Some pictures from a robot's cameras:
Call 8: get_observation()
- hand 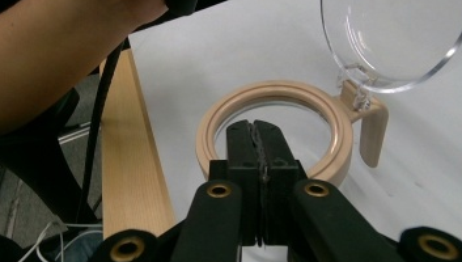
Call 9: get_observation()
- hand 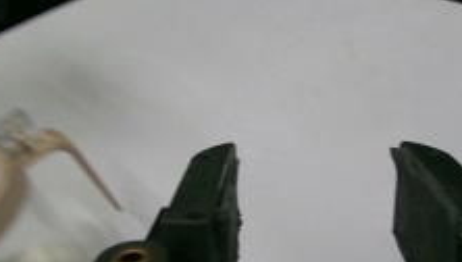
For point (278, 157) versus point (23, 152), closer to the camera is point (23, 152).
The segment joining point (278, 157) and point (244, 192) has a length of 37mm.
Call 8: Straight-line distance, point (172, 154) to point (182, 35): 214mm.
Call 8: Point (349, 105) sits 153mm from the camera.
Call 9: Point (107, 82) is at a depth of 430mm.
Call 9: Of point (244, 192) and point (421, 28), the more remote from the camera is point (421, 28).
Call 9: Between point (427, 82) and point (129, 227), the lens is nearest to point (129, 227).
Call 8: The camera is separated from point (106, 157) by 303mm.
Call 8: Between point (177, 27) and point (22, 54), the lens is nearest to point (22, 54).
